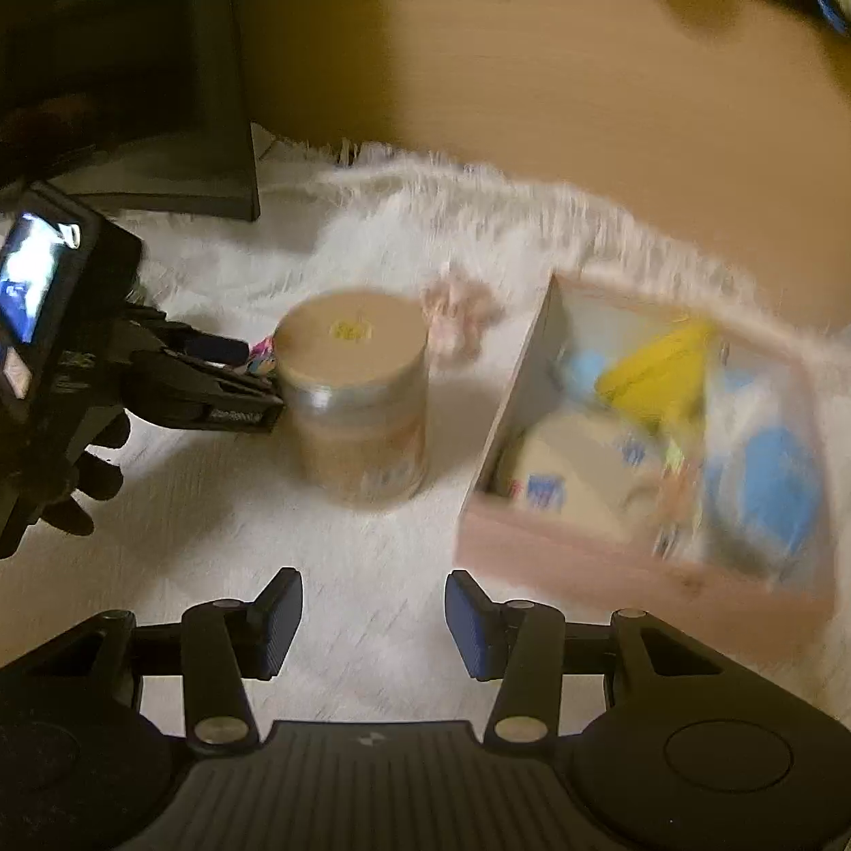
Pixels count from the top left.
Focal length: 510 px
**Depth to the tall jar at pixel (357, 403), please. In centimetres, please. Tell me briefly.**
The tall jar at pixel (357, 403) lies at roughly 22.5 cm from the camera.

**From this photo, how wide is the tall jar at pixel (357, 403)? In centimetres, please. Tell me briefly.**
To grasp the tall jar at pixel (357, 403), the gripper must open about 7.0 cm.

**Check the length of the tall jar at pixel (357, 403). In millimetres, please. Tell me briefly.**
Along its longest axis, the tall jar at pixel (357, 403) measures 119 mm.

